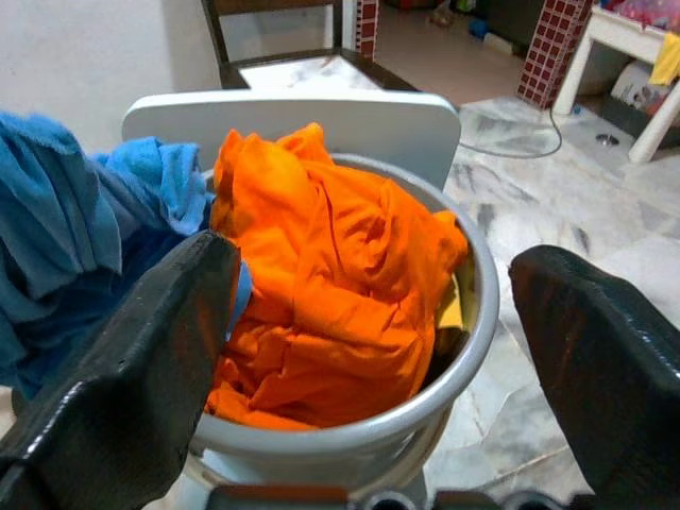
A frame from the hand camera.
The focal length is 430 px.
The distance from the surface at (x=321, y=293) to the surface at (x=372, y=347) is 5.3 cm.
The image puts the surface at (x=136, y=46) at a depth of 105.8 cm.
The camera is separated from the surface at (x=24, y=139) by 17.3 cm.
The camera is separated from the surface at (x=372, y=347) by 30.2 cm.
Of the surface at (x=321, y=293) and the surface at (x=14, y=160), the one in front from the camera's view is the surface at (x=14, y=160).
